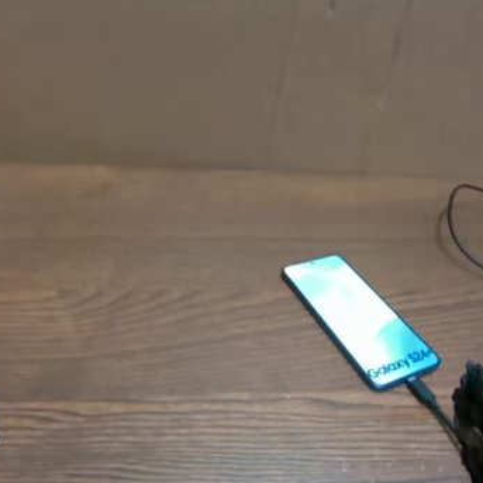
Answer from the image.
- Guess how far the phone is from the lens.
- Around 16.9 inches
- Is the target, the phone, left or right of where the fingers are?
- Right
